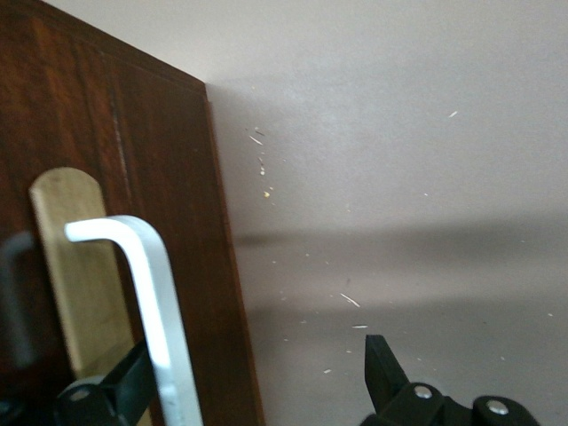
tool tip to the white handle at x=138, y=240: 3.2 inches
